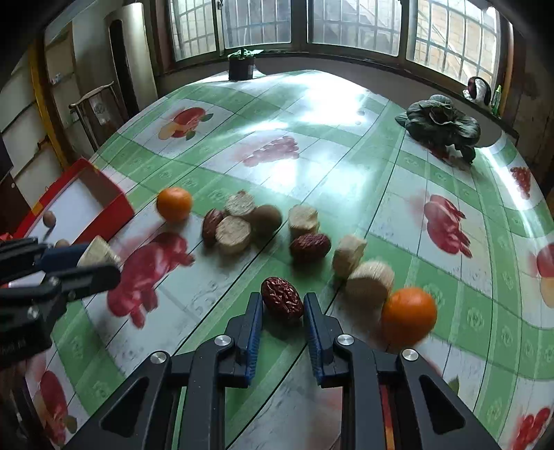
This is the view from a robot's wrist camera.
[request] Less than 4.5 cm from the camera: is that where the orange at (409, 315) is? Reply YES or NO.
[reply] NO
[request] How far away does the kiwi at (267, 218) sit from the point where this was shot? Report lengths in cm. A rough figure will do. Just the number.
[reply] 15
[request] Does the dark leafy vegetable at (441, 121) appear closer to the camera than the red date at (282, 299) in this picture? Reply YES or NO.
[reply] NO
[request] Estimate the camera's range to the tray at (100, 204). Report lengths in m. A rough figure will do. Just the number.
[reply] 0.20
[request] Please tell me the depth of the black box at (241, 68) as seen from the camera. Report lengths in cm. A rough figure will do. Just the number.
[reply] 35
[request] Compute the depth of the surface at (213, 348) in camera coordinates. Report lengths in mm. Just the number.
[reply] 72
